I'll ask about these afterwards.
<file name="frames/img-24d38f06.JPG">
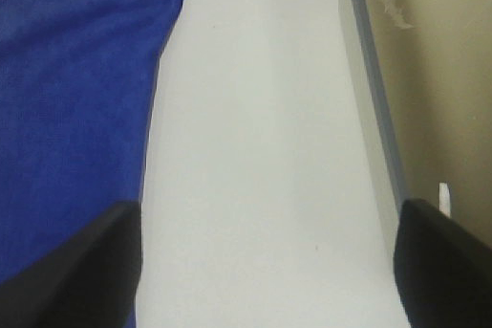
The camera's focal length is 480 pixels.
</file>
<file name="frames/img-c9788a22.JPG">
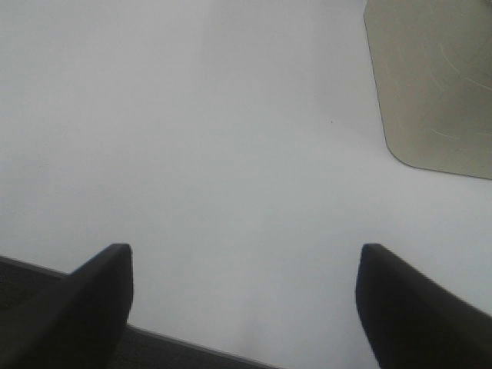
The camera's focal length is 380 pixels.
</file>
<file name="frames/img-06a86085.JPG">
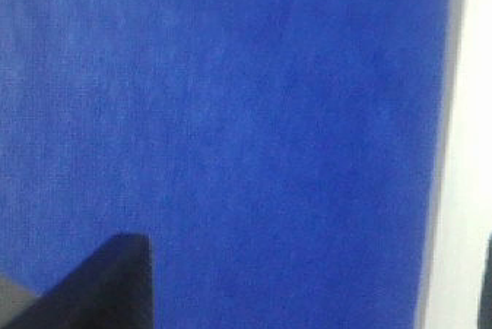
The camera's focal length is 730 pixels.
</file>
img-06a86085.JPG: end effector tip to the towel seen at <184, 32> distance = 23cm.
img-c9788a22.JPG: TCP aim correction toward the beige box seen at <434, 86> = Right by 18cm; up by 2cm.
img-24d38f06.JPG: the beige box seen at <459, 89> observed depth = 48cm.
